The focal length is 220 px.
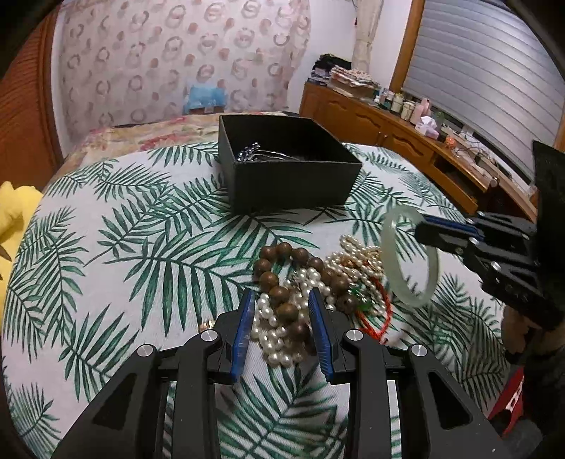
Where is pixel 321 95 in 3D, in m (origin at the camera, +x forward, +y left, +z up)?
(1.664, -0.362, 1.340)

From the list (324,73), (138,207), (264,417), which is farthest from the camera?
(324,73)

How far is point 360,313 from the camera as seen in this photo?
0.486 feet

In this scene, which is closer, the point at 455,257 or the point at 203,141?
the point at 455,257

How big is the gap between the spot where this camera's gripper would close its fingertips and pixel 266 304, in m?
0.012

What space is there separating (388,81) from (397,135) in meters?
0.803

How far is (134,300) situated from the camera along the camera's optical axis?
0.413 ft

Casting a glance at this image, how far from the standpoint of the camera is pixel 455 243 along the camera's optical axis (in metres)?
0.116

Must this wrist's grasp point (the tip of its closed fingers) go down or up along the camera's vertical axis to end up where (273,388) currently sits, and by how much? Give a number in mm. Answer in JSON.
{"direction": "down", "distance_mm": 55}

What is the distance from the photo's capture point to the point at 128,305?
0.122m

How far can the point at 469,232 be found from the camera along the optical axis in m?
0.116

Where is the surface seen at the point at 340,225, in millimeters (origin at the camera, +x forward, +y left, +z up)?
(216, -59, 15)

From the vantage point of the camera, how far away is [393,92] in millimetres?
1385

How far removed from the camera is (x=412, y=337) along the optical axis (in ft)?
0.476

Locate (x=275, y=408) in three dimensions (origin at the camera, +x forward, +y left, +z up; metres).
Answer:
(0.102, 0.004, -0.100)

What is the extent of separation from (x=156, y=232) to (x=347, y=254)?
16.8 centimetres

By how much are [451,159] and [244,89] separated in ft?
5.797

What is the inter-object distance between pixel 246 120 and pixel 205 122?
1070 millimetres

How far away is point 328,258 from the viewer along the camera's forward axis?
0.600ft

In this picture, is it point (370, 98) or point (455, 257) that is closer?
point (455, 257)

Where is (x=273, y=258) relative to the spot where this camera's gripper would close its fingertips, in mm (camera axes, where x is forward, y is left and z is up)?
(36, 7, 21)

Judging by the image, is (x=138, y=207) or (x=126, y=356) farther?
(x=138, y=207)

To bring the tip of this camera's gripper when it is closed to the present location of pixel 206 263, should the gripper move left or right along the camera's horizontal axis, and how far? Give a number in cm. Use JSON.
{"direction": "left", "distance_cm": 5.8}

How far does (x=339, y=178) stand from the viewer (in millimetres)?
202

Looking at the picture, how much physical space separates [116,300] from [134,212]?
95 millimetres

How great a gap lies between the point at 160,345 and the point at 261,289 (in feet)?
0.268

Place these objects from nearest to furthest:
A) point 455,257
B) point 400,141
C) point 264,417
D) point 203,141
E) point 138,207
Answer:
point 264,417, point 138,207, point 455,257, point 203,141, point 400,141
